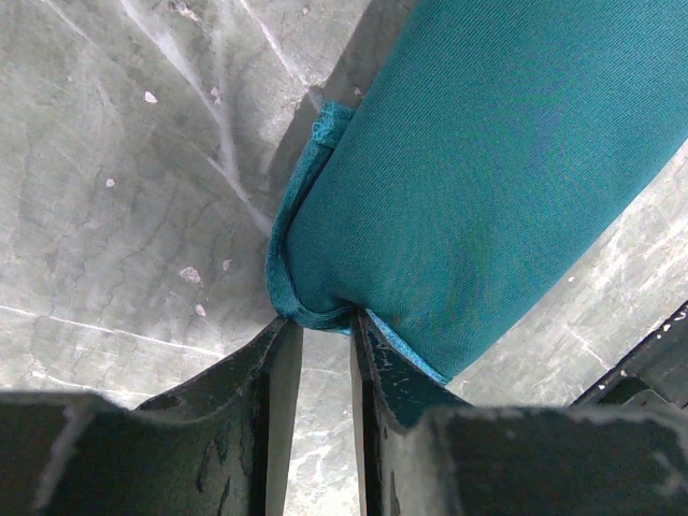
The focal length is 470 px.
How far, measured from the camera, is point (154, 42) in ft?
0.33

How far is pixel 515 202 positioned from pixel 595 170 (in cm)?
2.4

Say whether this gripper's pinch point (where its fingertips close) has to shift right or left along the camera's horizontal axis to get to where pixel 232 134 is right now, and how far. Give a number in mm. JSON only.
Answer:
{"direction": "left", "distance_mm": 21}

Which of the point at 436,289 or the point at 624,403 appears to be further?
the point at 624,403

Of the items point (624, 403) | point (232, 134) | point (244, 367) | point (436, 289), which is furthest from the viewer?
point (624, 403)

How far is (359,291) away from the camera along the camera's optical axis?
0.13m

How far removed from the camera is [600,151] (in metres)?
0.12

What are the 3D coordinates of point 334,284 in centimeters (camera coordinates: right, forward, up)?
(-0.3, 13.0, -0.7)

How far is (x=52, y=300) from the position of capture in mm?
123

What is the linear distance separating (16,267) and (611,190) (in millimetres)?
162

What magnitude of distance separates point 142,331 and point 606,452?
0.13 m

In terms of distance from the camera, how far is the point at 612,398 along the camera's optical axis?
24.6cm

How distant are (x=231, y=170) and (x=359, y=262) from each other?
0.04 m

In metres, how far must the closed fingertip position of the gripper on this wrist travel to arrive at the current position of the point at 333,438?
0.07

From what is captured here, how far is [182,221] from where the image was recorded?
123mm

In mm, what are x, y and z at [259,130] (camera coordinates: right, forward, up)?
(-21, 116, 32)

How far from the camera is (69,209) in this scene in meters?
0.11

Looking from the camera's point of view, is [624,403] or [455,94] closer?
[455,94]

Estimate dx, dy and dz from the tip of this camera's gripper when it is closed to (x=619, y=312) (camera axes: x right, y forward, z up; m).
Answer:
(0.134, 0.063, -0.007)

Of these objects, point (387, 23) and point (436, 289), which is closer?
point (387, 23)

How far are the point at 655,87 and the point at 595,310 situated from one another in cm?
11.4

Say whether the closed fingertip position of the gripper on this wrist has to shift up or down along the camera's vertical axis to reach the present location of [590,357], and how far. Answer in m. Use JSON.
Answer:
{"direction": "down", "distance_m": 0.030}

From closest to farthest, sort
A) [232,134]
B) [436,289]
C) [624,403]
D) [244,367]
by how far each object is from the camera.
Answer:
[244,367] < [232,134] < [436,289] < [624,403]

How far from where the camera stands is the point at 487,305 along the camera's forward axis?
145mm

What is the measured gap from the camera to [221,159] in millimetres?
117

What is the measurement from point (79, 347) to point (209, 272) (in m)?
0.04

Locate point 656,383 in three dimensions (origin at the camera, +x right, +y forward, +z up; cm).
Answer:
(17.6, 25.9, -7.1)
